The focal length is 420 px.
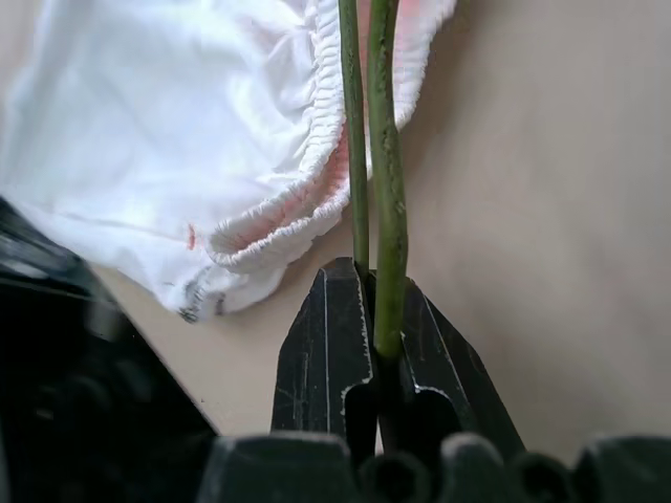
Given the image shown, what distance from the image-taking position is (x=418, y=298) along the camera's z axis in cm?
7.3

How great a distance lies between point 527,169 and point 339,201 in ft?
0.187

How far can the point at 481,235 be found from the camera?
0.126 metres

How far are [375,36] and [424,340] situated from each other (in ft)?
0.150

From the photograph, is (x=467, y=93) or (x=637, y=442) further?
(x=467, y=93)

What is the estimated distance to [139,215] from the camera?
0.663 feet

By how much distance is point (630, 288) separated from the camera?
10.7cm

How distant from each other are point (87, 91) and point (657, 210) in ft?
0.940

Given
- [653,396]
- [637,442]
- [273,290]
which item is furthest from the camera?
[273,290]

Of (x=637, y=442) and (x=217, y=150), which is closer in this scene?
(x=637, y=442)

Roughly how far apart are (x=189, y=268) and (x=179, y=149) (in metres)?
0.062

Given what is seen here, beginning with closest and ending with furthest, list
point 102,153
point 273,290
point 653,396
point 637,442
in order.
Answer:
point 637,442 → point 653,396 → point 273,290 → point 102,153

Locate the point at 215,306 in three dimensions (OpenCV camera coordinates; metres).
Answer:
(-0.045, 0.022, 0.162)

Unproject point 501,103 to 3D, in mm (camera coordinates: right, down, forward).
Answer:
(52, -45, 126)

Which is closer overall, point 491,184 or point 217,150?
point 491,184

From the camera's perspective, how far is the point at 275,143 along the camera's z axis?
0.491ft

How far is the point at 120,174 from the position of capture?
221 mm

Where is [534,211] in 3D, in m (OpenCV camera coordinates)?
(0.060, -0.011, 0.120)

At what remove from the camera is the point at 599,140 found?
0.114m

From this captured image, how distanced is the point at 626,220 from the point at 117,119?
9.42 inches

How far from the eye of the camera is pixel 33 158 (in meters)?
0.277

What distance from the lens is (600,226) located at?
0.112 m
